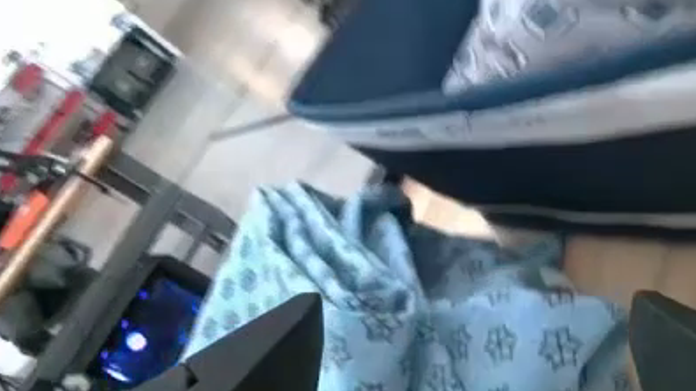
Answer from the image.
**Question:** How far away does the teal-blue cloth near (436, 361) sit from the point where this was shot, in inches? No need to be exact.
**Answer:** 6 in

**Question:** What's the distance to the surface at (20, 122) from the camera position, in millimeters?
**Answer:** 3748 mm

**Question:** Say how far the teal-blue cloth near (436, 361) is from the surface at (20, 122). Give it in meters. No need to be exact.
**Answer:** 4.13 m

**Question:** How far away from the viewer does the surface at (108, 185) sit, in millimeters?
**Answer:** 2550 mm

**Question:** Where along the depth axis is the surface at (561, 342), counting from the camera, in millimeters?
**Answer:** 148 mm

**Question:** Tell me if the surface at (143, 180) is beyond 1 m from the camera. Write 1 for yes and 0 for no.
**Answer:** 1

